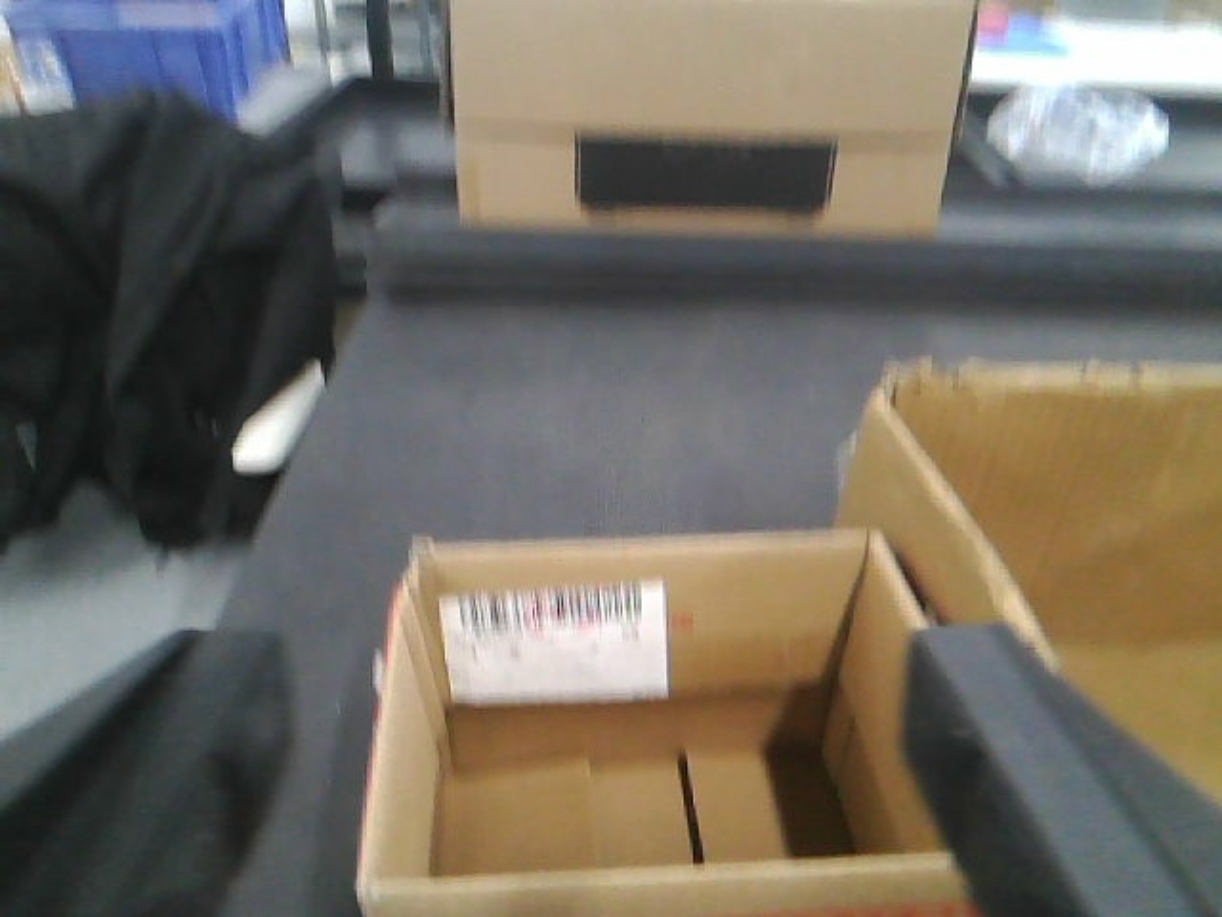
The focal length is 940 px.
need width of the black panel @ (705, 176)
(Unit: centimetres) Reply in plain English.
Close to 5.8 cm.

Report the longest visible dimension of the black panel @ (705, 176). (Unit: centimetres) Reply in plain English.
I'd say 24.0 cm.

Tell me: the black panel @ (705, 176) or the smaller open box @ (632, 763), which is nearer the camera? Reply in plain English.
The smaller open box.

